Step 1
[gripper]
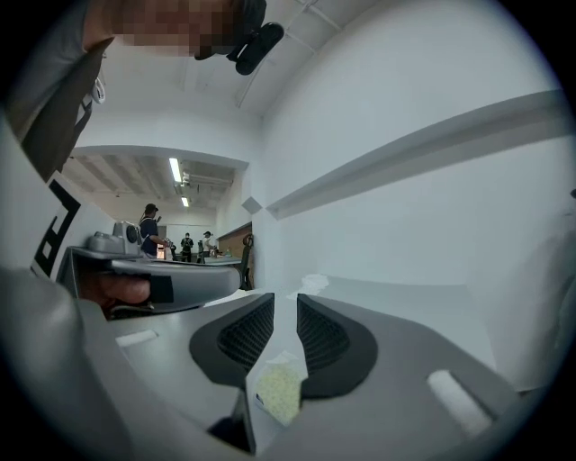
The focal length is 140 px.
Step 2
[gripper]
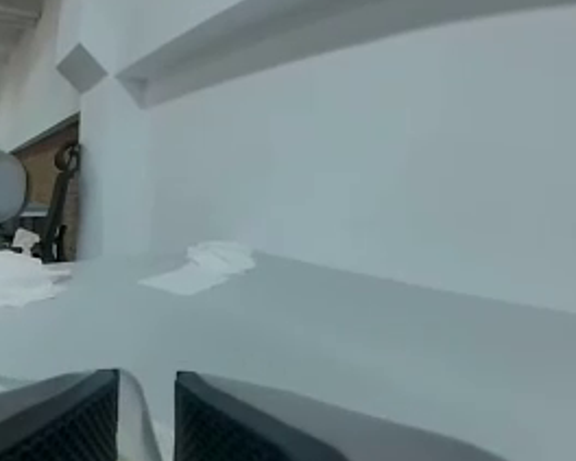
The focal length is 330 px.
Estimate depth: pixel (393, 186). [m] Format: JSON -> {"answer_m": 0.83}
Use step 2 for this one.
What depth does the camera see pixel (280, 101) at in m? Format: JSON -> {"answer_m": 0.99}
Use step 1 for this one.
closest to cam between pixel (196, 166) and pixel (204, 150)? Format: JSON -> {"answer": "pixel (204, 150)"}
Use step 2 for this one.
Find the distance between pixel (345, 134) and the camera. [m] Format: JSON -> {"answer_m": 0.88}
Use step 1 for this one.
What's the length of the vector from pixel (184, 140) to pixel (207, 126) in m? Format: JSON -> {"answer_m": 0.38}
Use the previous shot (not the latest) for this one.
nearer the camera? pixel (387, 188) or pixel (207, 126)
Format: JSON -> {"answer": "pixel (387, 188)"}
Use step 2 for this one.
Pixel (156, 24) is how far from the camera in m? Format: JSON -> {"answer_m": 1.07}
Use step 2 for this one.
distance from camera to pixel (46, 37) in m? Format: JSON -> {"answer_m": 2.21}
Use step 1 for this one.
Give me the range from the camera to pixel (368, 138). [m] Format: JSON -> {"answer_m": 0.62}
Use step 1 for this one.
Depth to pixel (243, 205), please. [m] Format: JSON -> {"answer_m": 1.86}
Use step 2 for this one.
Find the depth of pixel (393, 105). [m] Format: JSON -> {"answer_m": 0.81}
